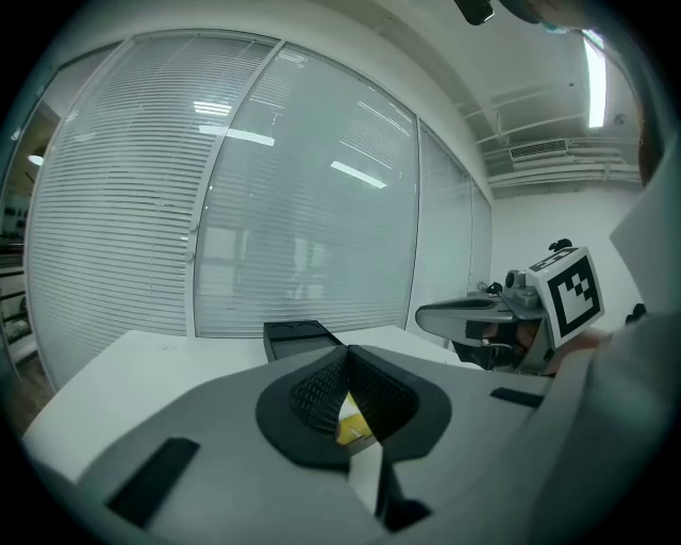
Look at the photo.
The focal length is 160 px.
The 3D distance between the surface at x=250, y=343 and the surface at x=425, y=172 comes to 1.39 m.
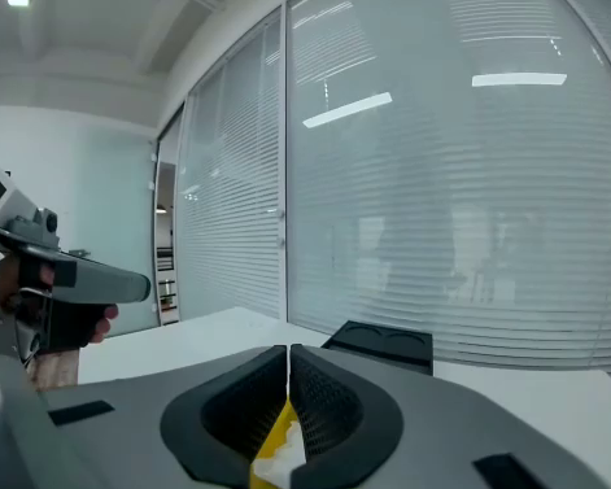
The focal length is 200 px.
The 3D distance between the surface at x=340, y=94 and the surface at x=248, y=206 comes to 0.53 m.
